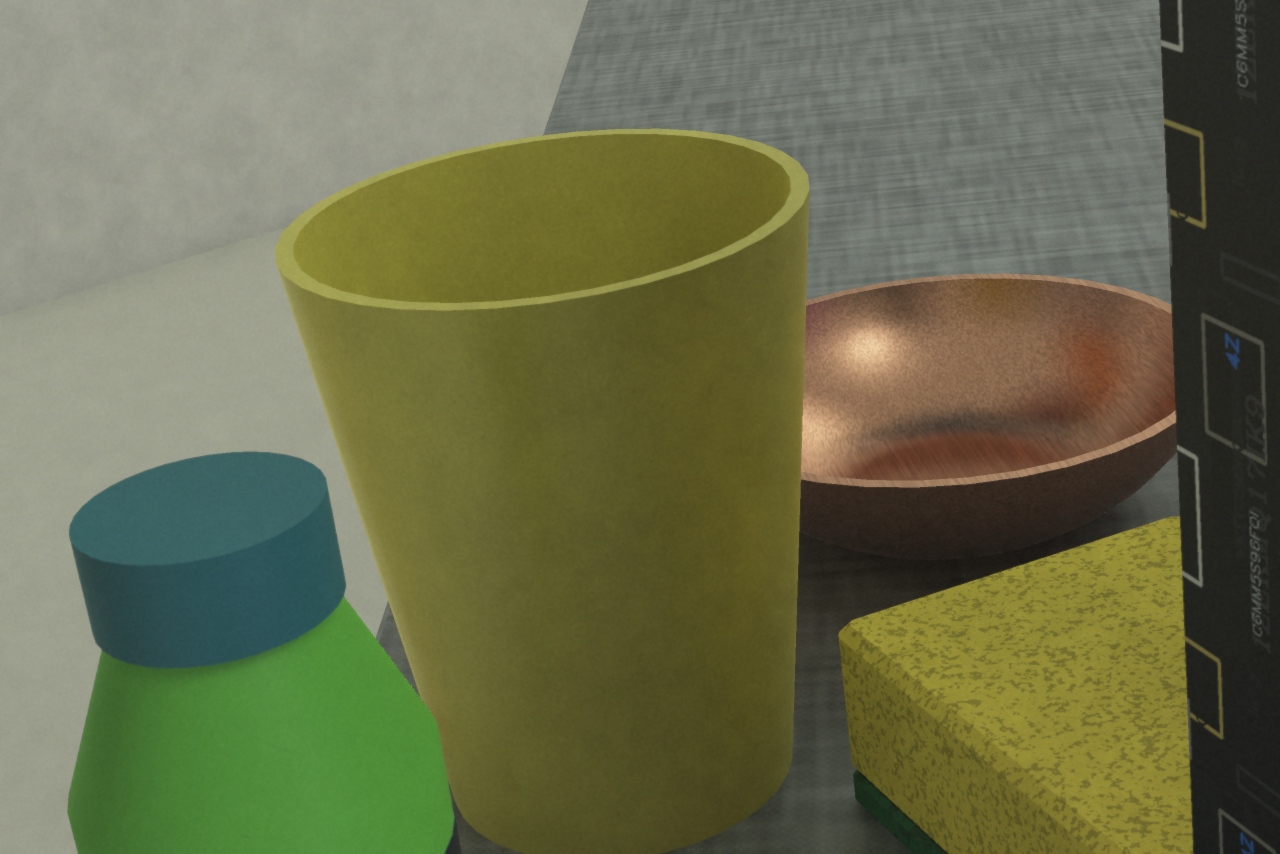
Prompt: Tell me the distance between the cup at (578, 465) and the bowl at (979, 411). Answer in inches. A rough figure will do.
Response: 8

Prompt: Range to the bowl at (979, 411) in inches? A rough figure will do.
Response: 22

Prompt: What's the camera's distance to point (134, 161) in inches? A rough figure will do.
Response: 136

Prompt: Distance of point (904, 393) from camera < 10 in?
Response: no

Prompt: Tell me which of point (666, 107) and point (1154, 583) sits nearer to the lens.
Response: point (1154, 583)

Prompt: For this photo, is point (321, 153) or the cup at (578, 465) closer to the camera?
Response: cup at (578, 465)

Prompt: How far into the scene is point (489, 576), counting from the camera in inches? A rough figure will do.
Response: 15

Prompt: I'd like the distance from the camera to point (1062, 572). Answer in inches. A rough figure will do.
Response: 16

